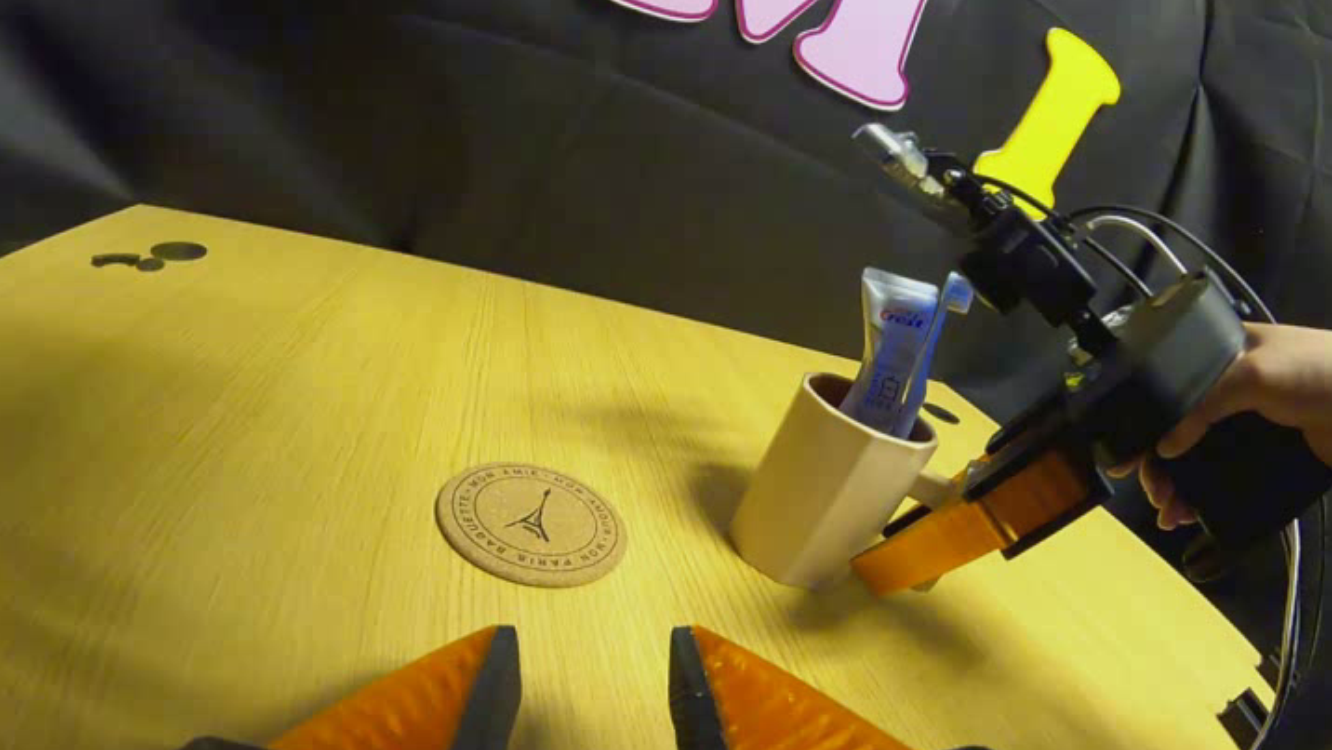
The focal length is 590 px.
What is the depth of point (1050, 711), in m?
0.205
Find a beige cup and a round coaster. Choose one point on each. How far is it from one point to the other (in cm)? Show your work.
Beige cup: at (838, 475), depth: about 25.9 cm
Round coaster: at (531, 522), depth: about 26.1 cm
Gap in the image plane: about 14.4 cm
Depth gap = 26.1 - 25.9 = 0.2 cm
Straight-line distance = sqrt(gap in the image plane^2 + depth gap^2) = sqrt(14.4^2 + 0.2^2) = 14.4 cm
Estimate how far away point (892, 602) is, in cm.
28.3
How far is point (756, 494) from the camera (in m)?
0.295
